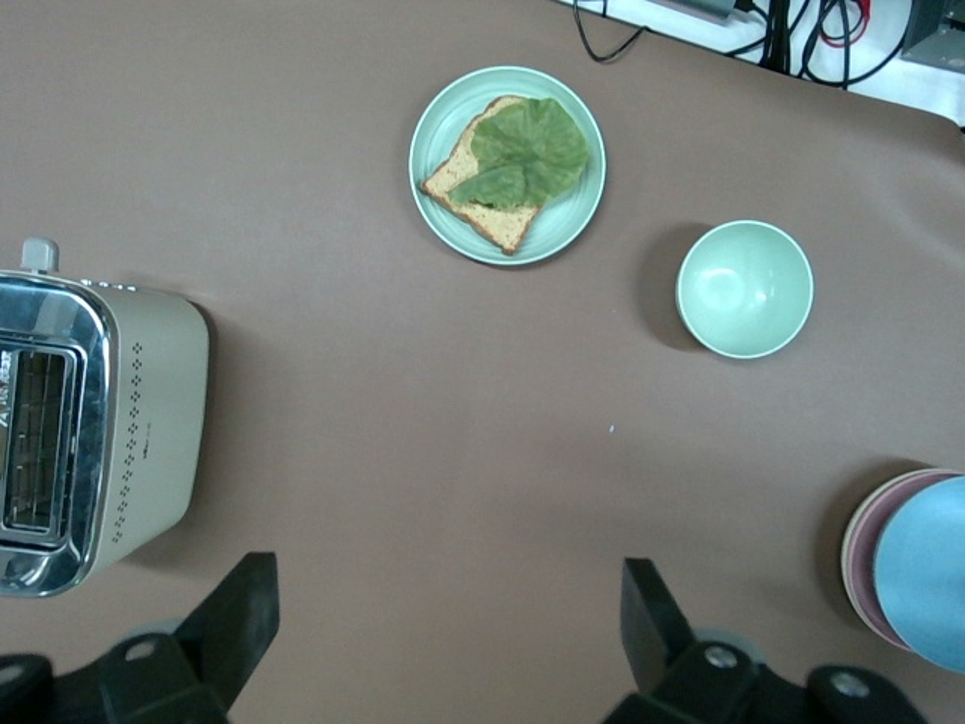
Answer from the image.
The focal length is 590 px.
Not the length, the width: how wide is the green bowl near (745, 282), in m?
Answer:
about 0.133 metres
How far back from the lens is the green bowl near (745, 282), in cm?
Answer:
about 60.9 centimetres
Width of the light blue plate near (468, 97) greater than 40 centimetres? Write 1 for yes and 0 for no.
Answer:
0
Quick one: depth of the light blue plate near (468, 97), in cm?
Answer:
about 60.2 centimetres
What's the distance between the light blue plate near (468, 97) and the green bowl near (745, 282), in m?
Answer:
about 0.347 metres
